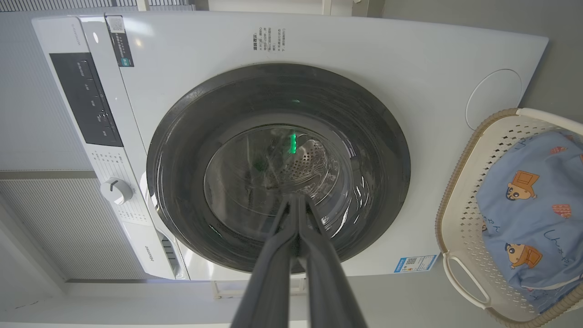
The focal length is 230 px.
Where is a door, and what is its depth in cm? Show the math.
Position in the image: (181, 151)
Edges: (147, 181), (407, 149)
Size in pixels = sqrt((407 - 147)^2 + (181 - 149)^2) = 262 px
Actual size: about 41.5 cm
Distance from the camera = focal length * actual size / size in pixels = 230 * 41.5 / 262 = 36.4 cm
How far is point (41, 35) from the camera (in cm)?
29.1
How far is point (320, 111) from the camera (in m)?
0.330
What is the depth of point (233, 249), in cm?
48.3
